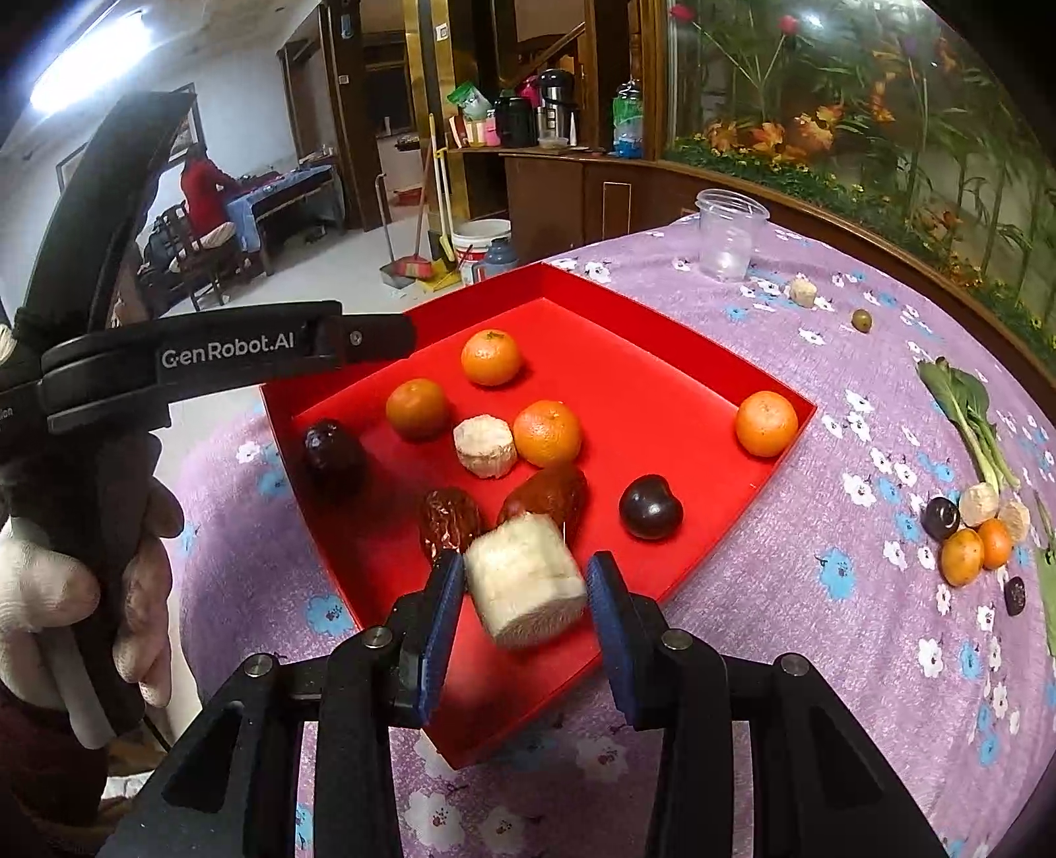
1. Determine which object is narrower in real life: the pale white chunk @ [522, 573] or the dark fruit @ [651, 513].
dark fruit
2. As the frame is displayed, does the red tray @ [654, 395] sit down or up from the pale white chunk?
up
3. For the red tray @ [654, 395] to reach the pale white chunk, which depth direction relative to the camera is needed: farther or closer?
closer
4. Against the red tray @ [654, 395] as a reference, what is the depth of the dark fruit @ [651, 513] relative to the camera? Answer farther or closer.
closer
